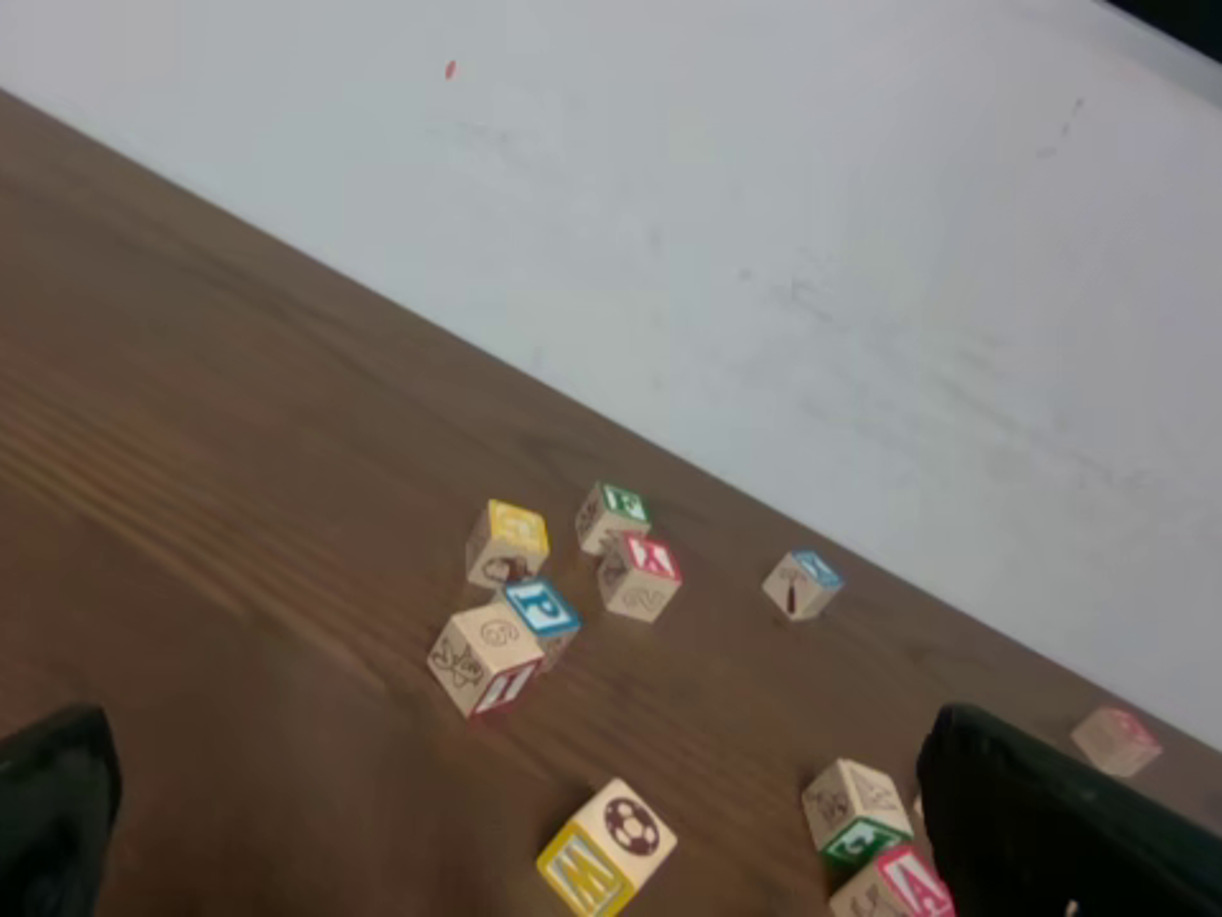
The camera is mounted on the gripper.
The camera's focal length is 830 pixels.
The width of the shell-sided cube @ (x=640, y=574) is 40 mm.
